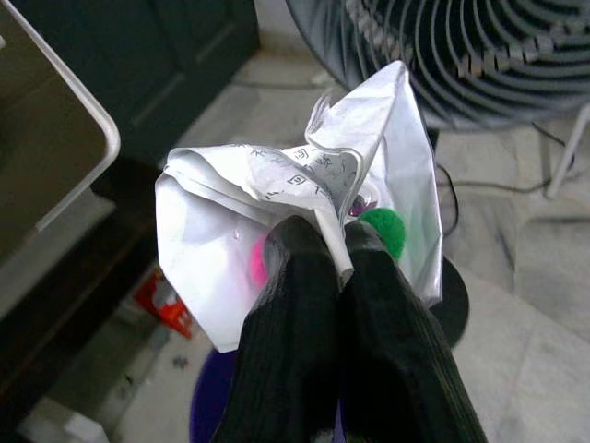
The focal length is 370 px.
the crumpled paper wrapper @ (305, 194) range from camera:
9.6 cm.
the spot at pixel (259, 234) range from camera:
11.6 cm.
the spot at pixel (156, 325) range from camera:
83.4 cm.
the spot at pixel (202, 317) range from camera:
11.3 cm.
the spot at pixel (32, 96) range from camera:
28.6 cm.
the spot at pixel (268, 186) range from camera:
10.1 cm.
